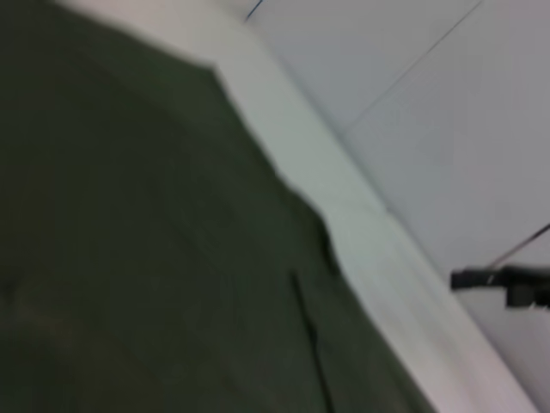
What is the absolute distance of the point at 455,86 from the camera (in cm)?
90.3

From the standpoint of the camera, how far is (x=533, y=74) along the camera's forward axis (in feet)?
2.745

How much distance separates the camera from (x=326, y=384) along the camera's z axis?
463 mm

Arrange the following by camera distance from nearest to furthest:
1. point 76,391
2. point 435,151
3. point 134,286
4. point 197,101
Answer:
point 76,391 < point 134,286 < point 197,101 < point 435,151

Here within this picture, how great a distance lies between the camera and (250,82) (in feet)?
3.107

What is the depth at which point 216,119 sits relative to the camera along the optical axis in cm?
71.5

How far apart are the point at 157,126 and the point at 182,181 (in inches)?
3.47

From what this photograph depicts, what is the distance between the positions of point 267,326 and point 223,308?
1.96 inches

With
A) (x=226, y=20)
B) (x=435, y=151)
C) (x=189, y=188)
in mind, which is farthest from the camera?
(x=226, y=20)

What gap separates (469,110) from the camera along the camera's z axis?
2.912ft

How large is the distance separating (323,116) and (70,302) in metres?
0.797

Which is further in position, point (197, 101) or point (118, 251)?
point (197, 101)

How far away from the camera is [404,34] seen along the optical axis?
0.960 m

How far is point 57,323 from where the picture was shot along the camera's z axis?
1.009 feet

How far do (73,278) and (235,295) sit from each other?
0.154m

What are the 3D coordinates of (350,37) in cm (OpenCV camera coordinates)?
(15.7, -33.4, 102.2)

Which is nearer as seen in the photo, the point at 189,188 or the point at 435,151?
the point at 189,188

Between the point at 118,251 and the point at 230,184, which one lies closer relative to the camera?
the point at 118,251

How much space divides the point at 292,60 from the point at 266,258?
66.7 cm

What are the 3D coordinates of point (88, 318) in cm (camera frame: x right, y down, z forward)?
(-11.2, 6.8, 32.7)

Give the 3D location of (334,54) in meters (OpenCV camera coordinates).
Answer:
(0.129, -0.306, 1.040)

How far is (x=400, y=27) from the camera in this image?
38.00 inches

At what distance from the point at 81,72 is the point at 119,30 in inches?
6.66
